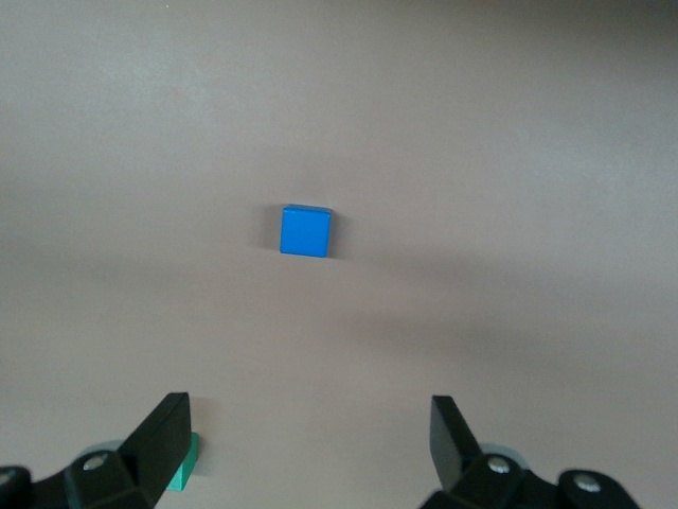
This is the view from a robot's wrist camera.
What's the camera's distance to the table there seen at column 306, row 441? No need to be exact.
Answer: Approximately 55 centimetres
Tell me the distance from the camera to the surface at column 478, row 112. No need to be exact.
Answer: Approximately 46 centimetres
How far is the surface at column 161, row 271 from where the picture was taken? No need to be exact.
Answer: Approximately 49 centimetres
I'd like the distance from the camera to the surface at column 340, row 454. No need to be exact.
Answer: Approximately 55 centimetres
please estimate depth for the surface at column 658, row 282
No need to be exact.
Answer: Approximately 51 centimetres
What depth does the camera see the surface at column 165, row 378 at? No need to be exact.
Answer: Approximately 53 centimetres
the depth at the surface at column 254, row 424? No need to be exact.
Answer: Approximately 54 centimetres
